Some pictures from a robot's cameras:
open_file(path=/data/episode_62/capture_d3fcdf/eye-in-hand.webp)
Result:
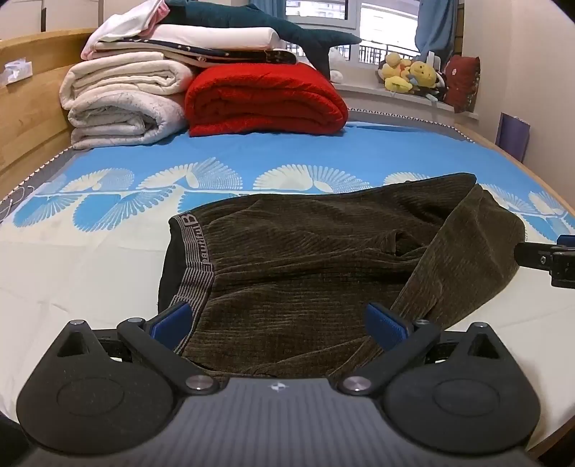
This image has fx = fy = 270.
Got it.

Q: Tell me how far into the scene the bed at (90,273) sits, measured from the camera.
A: around 14 inches
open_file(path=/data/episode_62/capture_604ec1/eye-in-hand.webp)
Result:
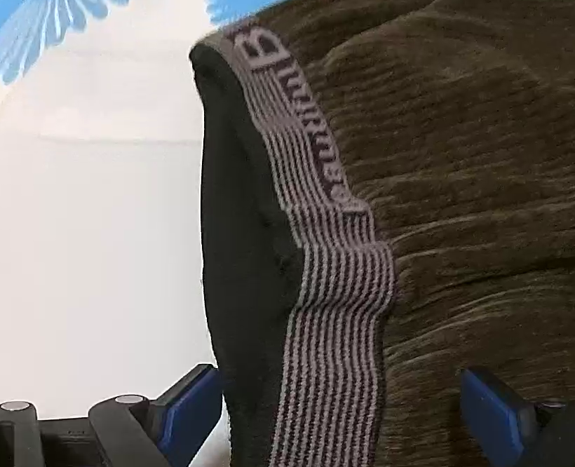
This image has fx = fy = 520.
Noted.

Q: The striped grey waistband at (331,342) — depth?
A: around 7 inches
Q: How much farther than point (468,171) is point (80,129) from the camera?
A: around 2 inches
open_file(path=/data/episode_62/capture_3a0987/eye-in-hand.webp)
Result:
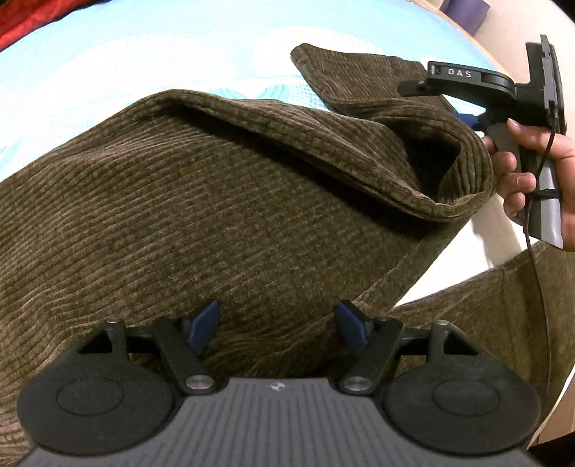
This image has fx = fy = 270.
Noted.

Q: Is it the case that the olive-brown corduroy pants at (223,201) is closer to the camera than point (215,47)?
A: yes
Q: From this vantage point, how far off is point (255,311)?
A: around 6 inches
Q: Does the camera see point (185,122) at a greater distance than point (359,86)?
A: no
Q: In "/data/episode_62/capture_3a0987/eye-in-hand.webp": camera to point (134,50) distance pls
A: around 10 inches
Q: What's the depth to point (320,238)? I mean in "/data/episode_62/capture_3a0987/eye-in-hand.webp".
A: around 7 inches
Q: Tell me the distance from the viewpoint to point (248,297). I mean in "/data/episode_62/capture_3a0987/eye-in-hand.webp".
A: around 6 inches
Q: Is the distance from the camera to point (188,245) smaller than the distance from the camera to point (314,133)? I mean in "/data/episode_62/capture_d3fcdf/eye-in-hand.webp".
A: yes
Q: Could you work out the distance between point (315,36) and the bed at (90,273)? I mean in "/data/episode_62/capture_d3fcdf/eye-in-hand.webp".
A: around 43 inches
